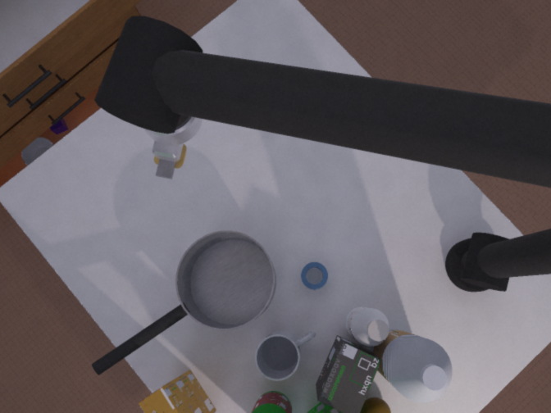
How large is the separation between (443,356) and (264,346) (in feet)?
1.193

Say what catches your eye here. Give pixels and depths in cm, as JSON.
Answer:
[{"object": "pot", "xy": [211, 289], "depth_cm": 98.5}, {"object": "box", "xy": [347, 376], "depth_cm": 79.2}, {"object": "bottle", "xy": [367, 325], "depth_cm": 75.0}]

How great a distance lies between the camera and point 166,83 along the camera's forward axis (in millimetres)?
460

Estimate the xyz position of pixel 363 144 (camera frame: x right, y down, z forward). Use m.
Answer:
(0.069, -0.048, 0.401)

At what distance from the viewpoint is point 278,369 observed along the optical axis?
3.123 ft

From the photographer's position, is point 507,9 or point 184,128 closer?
point 184,128

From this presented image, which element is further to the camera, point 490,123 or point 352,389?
point 352,389

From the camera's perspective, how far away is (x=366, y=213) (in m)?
0.997

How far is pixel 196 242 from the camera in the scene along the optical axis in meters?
0.912

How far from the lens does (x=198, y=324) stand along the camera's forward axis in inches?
38.54

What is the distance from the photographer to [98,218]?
1.027 metres

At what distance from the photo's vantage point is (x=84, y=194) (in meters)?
1.037

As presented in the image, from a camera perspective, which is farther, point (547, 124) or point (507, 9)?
point (507, 9)

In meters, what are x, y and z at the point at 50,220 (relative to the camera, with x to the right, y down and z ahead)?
(-0.433, 0.028, 1.031)

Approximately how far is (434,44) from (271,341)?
4.490ft

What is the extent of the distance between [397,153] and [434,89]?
54mm

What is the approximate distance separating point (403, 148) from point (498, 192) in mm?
1532

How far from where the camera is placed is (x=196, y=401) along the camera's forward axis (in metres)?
0.877
